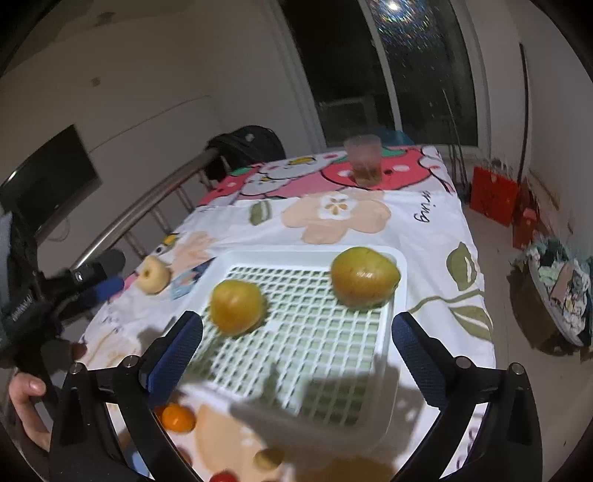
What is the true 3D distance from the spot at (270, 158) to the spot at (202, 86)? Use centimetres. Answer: 165.3 centimetres.
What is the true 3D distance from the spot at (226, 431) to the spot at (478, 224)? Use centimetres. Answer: 169.0 centimetres.
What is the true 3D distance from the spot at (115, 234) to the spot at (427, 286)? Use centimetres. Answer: 76.8 centimetres.
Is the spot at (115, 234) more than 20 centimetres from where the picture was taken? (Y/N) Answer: Y.
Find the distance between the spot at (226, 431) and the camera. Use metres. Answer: 0.187 metres.
